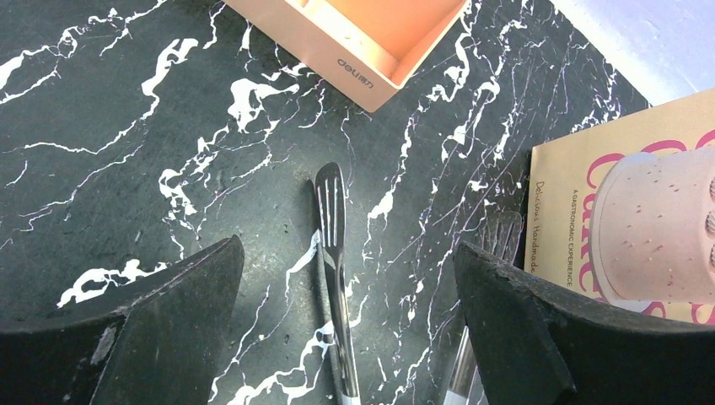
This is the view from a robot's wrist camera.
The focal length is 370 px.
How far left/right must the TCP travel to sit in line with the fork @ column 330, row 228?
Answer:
Left by 1.3 cm
